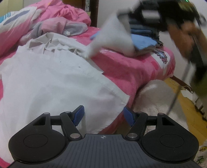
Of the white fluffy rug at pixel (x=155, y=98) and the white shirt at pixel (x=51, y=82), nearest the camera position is the white shirt.
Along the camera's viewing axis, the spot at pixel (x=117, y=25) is 18.5 cm out.
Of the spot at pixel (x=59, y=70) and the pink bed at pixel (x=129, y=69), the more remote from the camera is the pink bed at pixel (x=129, y=69).
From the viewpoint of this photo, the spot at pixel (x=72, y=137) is 5.8 cm away.
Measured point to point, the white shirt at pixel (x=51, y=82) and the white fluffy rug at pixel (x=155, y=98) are 25.3 cm apart.
